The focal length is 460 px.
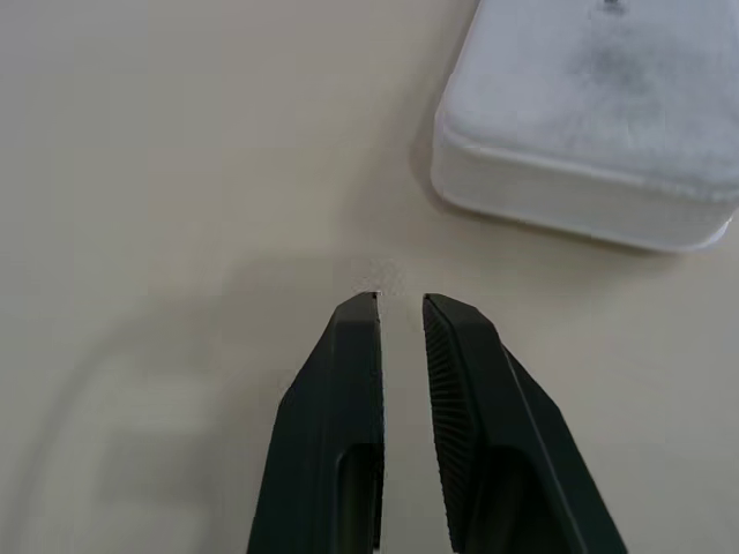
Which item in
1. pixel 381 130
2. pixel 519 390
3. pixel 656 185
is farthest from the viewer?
pixel 381 130

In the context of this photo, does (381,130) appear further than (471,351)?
Yes

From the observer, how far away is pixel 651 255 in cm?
13.6

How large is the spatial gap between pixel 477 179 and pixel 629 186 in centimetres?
3.9

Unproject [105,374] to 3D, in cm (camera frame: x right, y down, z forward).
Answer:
(-7.6, 2.8, 12.9)

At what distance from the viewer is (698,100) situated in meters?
0.117

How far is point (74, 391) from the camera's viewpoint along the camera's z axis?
0.128 m

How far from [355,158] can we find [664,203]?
95 mm

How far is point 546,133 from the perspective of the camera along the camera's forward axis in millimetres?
117

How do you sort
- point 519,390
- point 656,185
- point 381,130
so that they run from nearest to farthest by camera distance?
point 519,390 → point 656,185 → point 381,130

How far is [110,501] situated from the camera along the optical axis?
0.113m

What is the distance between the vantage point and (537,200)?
0.128m

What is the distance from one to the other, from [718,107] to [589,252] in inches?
1.89

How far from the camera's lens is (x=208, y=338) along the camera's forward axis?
5.14 inches

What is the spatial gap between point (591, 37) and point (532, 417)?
12.1 centimetres

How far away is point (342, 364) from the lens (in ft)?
0.225

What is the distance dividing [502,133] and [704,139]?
4.9 centimetres

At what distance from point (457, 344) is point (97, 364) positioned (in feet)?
0.364

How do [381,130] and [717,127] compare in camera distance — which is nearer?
[717,127]

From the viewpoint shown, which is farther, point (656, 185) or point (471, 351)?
point (656, 185)

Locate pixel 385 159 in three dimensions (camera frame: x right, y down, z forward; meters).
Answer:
(0.005, -0.042, 0.159)

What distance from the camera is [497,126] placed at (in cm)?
11.9

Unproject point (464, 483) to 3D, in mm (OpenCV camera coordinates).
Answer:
(13, 29, 64)
